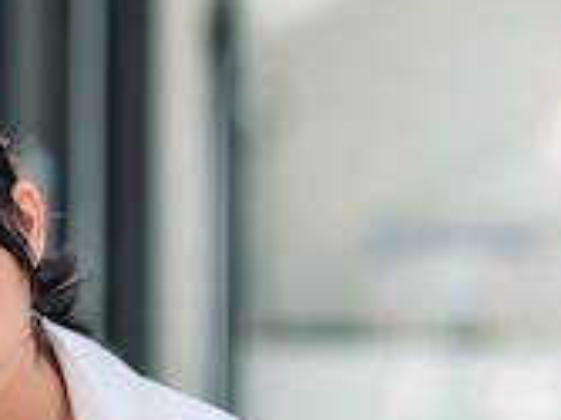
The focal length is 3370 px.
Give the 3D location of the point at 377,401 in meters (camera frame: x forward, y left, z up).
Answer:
(7.75, -0.22, -0.44)

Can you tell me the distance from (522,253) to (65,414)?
4986mm

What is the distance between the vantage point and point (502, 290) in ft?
25.4

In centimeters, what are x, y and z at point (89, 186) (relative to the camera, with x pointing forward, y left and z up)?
(674, 38, 5)

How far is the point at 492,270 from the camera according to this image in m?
7.74

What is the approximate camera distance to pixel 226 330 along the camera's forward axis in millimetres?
7722

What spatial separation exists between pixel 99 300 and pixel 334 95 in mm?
1234

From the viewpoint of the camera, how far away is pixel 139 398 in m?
2.80

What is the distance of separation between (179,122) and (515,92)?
77 cm

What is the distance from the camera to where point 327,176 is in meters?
7.75

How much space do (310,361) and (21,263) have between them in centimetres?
508

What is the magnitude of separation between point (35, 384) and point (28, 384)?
0.01m

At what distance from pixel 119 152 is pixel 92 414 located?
14.7 ft

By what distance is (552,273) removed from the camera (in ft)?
25.4

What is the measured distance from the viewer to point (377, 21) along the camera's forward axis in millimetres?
7743

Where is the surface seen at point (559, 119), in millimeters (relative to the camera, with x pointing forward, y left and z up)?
(7745, -640, 209)

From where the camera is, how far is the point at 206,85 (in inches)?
305

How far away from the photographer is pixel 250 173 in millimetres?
7760
